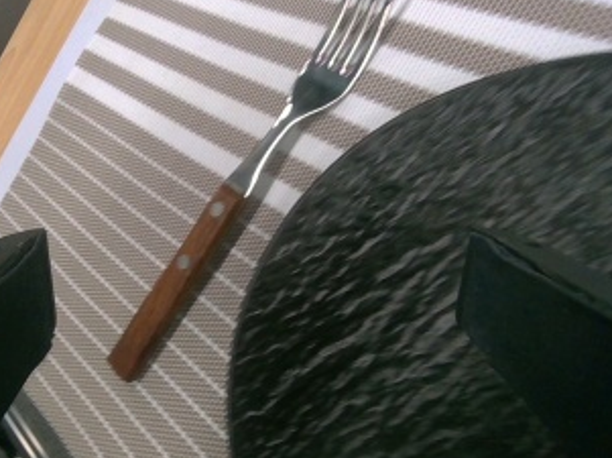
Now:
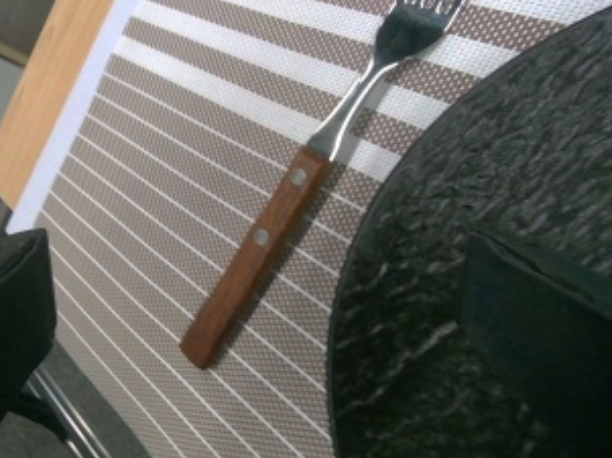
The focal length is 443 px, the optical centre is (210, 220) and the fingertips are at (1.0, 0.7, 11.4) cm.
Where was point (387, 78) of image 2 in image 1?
[299, 126]
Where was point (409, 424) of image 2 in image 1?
[295, 432]
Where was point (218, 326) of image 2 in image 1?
[143, 342]
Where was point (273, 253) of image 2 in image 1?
[192, 277]
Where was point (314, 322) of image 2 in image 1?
[227, 341]
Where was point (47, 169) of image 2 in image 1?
out of view
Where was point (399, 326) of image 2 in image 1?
[291, 346]
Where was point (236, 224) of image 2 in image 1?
[166, 248]
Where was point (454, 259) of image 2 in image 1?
[338, 289]
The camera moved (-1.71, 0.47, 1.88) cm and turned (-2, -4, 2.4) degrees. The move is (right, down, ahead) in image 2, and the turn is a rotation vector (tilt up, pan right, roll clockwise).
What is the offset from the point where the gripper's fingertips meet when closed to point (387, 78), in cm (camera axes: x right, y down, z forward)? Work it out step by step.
In image 1: (299, 126)
Lens distortion: small
Corrected for the turn = (299, 126) rotated by (2, 4, -2.4) degrees = (328, 104)
Parallax in x = 328 - 387 = -59 px
Pixels from centre = 328 - 210 = 118 px
Depth = (focal length · move right - pixels from centre · move ahead) / parallax = (443 · (-1.71) - 118 · 1.88) / (-59) = (-757.53 - 221.84) / (-59) = -979.37 / (-59) = 16.6 cm
Right of the camera = (x - centre x) · depth / focal length = (387 - 210) · 16.6 / 443 = 6.6 cm
Down from the camera = (y - centre y) · depth / focal length = (78 - 220) · 16.6 / 443 = -5.3 cm
Offset = (right, down, depth) - fingertips = (6.6, -5.3, 16.6) - (1.0, 0.7, 11.4) = (5.6, -6.0, 5.2) cm
Would the fingertips close on that exact spot? no
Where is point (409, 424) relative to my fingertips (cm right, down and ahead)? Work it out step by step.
In image 1: (295, 432)
Lens distortion: small
Corrected for the turn = (295, 432) rotated by (2, 4, -2.4) degrees = (334, 412)
Parallax in x = 334 - 409 = -75 px
Pixels from centre = 334 - 210 = 124 px
Depth = (focal length · move right - pixels from centre · move ahead) / parallax = (443 · (-1.71) - 124 · 1.88) / (-75) = (-757.53 - 233.12) / (-75) = -990.65 / (-75) = 13.2 cm
Right of the camera = (x - centre x) · depth / focal length = (409 - 210) · 13.2 / 443 = 5.9 cm
Down from the camera = (y - centre y) · depth / focal length = (424 - 220) · 13.2 / 443 = 6.1 cm
Offset = (right, down, depth) - fingertips = (5.9, 6.1, 13.2) - (1.0, 0.7, 11.4) = (4.9, 5.4, 1.8) cm
Would the fingertips close on that exact spot? no
